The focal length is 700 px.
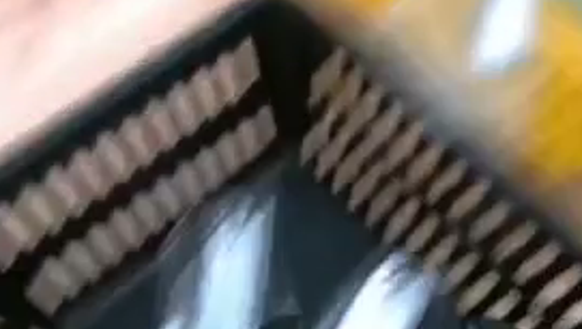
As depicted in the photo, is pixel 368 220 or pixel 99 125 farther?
pixel 368 220

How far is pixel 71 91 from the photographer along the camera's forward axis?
22.7 centimetres

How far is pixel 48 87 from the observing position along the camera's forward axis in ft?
0.750

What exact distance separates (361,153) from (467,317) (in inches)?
1.95

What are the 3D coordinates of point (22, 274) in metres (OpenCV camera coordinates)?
(-0.064, 0.026, 0.167)

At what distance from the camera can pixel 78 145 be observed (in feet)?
0.531

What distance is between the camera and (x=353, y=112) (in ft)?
0.573

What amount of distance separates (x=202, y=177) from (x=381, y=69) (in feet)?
0.198

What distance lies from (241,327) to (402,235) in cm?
4.9

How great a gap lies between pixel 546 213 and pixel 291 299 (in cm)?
7.2

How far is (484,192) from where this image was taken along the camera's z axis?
0.151 meters

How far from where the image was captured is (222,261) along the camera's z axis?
0.608 ft

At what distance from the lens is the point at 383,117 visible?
0.167 meters

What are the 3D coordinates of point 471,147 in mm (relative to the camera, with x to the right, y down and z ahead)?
(39, -4, 149)

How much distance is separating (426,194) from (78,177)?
0.083 meters

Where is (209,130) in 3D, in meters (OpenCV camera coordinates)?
(-0.021, -0.009, 0.184)

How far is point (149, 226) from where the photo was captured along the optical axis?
0.620 feet

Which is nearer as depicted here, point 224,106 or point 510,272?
point 510,272

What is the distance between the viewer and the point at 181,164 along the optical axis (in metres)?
0.185
